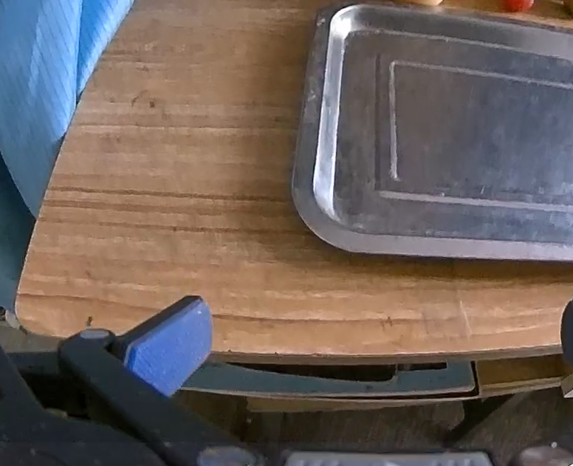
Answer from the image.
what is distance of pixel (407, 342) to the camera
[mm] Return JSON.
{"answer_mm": 245}

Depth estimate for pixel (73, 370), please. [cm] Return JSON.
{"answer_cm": 8.6}

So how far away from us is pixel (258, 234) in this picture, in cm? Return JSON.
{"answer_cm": 27.5}

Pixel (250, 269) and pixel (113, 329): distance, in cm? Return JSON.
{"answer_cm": 7.3}

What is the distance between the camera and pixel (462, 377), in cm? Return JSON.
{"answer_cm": 36.9}

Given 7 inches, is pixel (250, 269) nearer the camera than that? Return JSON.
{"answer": false}

